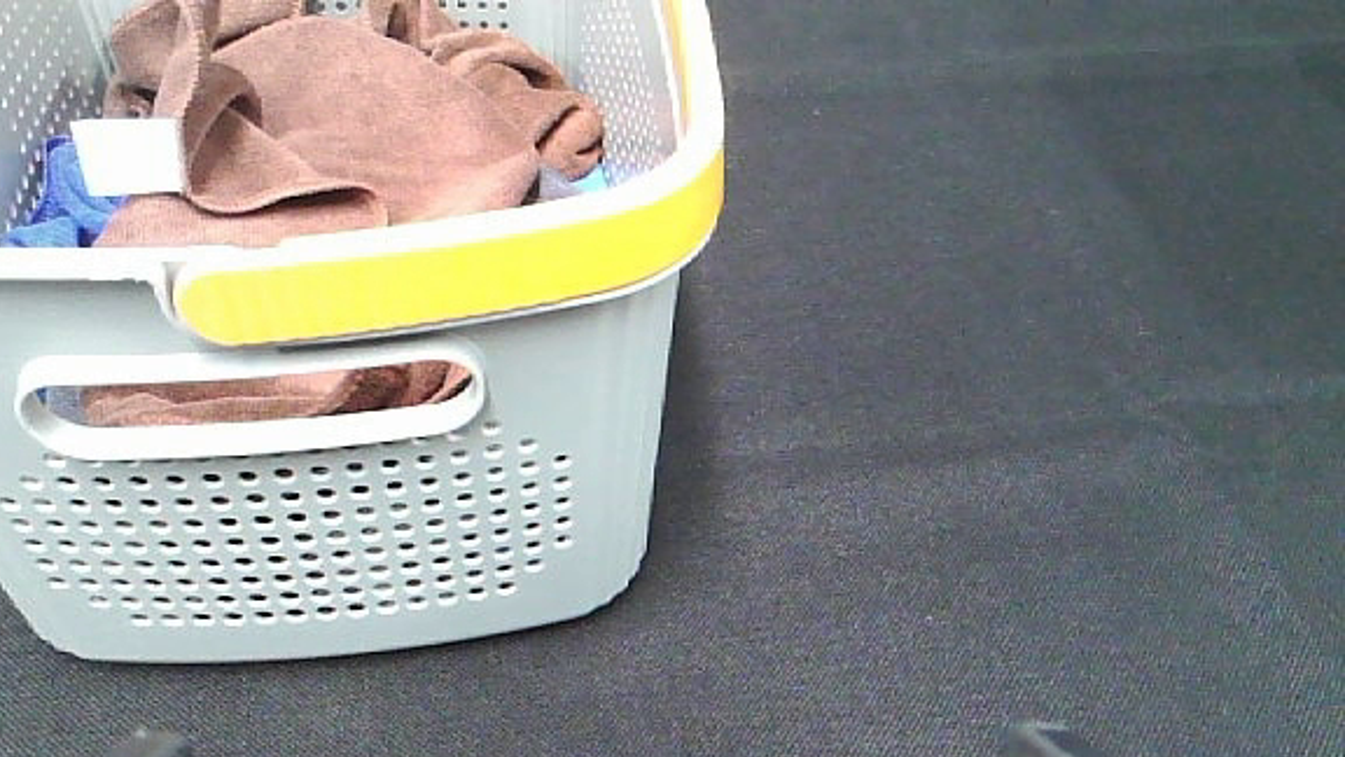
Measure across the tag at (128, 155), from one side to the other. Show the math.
Physical span ≈ 2.7 cm
Edge pixels: (126, 117), (130, 194)
Span in pixels = √((130 − 126)² + (194 − 117)²) = 77 px
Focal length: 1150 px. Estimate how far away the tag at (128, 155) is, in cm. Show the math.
Depth = focal length × physical span ÷ span in pixels = 1150 × 2.7 ÷ 77 = 40.3 cm
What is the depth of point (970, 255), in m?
0.574
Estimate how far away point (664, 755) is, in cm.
39.4
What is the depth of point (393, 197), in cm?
48.9
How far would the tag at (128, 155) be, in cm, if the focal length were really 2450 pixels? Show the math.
Depth = focal length × physical span ÷ span in pixels = 2450 × 2.7 ÷ 77 = 85.9 cm
